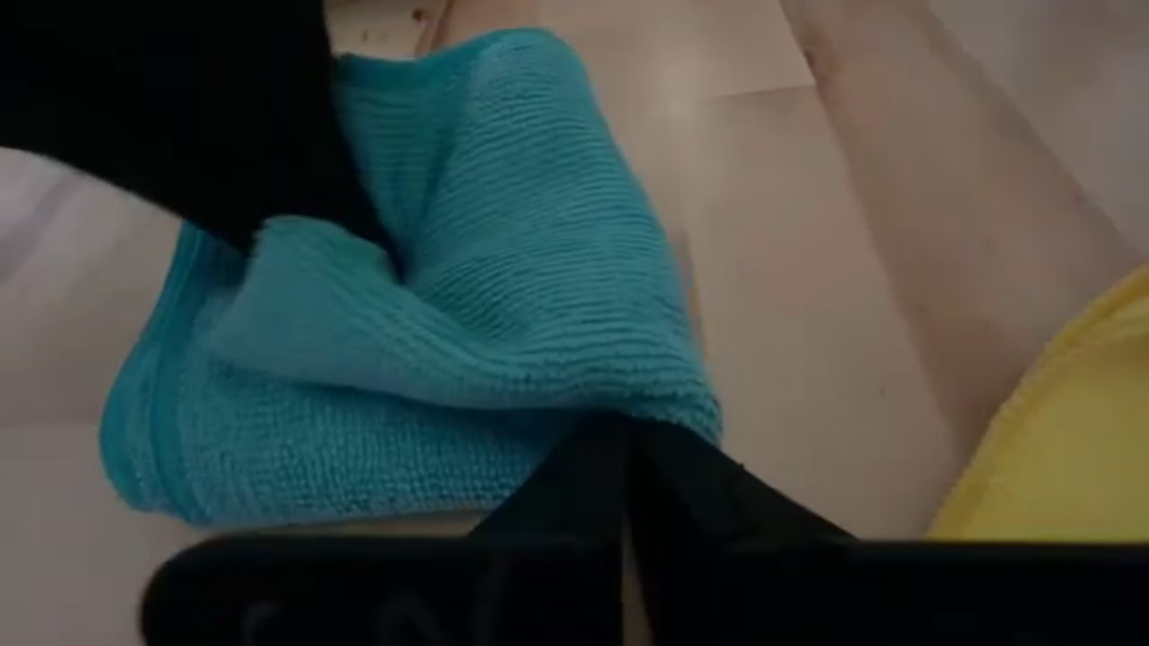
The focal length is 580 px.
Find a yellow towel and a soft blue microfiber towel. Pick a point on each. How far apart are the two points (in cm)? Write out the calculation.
Yellow towel: pixel (1054, 478), depth ~ 9.2 cm
Soft blue microfiber towel: pixel (528, 329), depth ~ 10.2 cm
Difference in the image plane ~ 8.8 cm
Depth difference = 10.2 - 9.2 = 1.0 cm
Total distance = sqrt(difference in the image plane**2 + depth difference**2) = sqrt(8.8**2 + 1.0**2) = 8.9 cm
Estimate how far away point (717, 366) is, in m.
0.116
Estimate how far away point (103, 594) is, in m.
0.107
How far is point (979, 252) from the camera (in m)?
0.125
